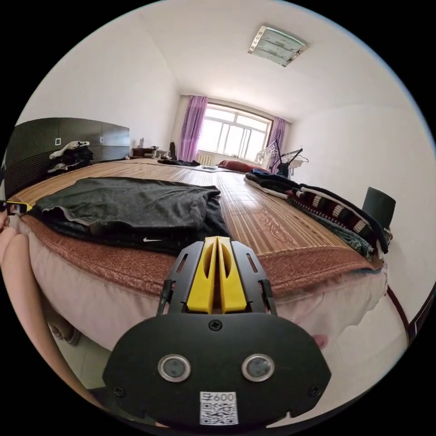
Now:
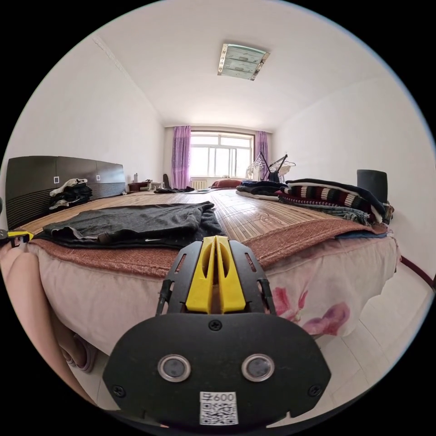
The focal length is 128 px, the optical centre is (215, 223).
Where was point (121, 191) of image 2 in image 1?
[125, 155]
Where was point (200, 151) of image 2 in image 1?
[213, 125]
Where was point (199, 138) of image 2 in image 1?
[215, 112]
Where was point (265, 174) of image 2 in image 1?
[275, 163]
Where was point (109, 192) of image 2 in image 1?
[112, 155]
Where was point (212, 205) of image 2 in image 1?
[218, 192]
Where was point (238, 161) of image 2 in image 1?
[250, 143]
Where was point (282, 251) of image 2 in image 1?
[290, 283]
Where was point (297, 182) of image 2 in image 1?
[312, 189]
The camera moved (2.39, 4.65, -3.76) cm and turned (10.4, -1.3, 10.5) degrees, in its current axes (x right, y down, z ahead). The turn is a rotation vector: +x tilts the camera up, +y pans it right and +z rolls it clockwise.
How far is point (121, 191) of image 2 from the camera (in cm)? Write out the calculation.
In image 1: (125, 155)
Lens distortion: too large to triangulate
Estimated depth ≈ 203.5 cm
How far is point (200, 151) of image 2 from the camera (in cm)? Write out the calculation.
In image 1: (213, 125)
Lens distortion: too large to triangulate
Estimated depth ≈ 432.5 cm
